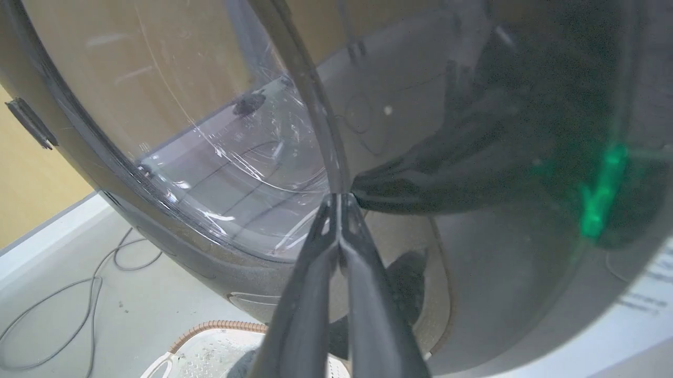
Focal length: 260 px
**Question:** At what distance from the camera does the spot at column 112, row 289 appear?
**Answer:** approximately 654 mm

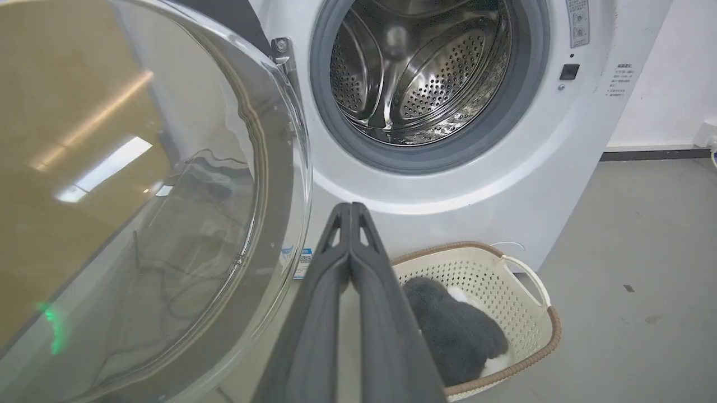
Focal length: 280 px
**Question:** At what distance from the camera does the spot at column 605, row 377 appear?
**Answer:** approximately 481 mm

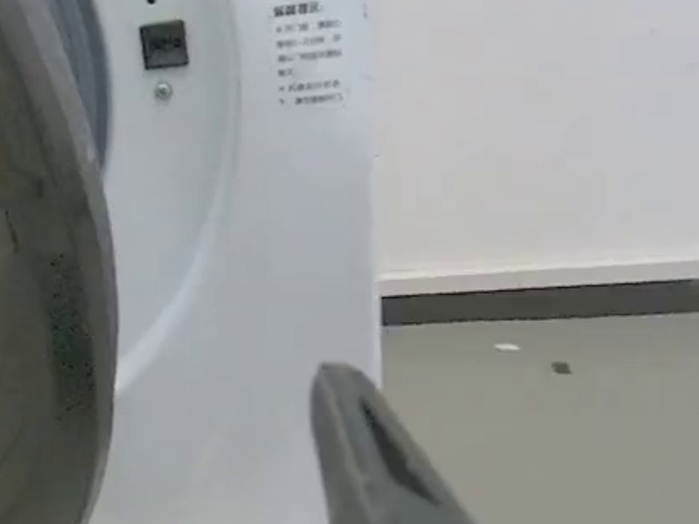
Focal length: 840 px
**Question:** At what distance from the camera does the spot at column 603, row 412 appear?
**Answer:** approximately 926 mm

